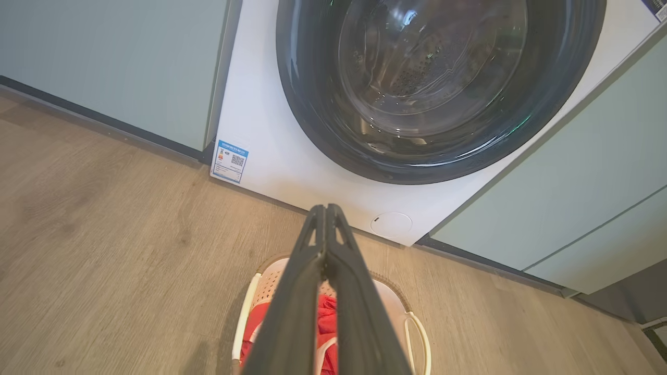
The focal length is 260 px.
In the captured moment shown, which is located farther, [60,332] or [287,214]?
[287,214]

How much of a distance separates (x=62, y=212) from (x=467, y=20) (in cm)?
78.8

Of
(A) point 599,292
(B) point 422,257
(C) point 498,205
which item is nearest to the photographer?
(C) point 498,205

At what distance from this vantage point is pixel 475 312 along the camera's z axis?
29.19 inches

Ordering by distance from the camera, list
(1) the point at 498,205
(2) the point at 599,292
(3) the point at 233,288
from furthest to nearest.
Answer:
1. (2) the point at 599,292
2. (1) the point at 498,205
3. (3) the point at 233,288

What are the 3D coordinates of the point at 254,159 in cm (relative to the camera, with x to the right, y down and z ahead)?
(-17.7, -4.5, 57.7)

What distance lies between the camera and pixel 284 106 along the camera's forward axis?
0.483 m

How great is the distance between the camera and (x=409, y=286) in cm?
69.6

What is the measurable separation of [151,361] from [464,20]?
0.717 m

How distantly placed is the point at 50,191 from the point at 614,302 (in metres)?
1.957

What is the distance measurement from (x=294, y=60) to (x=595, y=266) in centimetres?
118.8

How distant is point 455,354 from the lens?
2.007 feet

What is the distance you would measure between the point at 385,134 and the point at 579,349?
1058mm

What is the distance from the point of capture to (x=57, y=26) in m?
0.417

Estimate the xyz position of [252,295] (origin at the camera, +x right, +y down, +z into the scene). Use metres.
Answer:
(-0.109, 0.158, 0.345)

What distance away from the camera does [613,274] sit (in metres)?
0.879

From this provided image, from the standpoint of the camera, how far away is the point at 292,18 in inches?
14.29

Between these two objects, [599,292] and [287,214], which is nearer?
[287,214]

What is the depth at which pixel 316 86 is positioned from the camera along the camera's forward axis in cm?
43.9

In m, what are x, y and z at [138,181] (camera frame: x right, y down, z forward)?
(-0.437, 0.004, 0.566)

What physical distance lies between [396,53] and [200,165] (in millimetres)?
542

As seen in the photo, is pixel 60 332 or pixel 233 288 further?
pixel 233 288

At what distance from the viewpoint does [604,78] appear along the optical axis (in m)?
0.430
